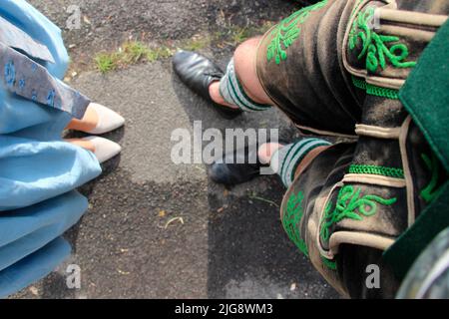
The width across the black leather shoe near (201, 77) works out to 0.11 metres.
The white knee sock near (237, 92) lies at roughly 1.67 metres from the camera.
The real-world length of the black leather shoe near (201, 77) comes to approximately 0.27 metres.
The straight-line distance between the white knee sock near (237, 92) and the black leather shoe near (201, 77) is 0.25 metres.
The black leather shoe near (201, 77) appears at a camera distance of 1.89 metres.
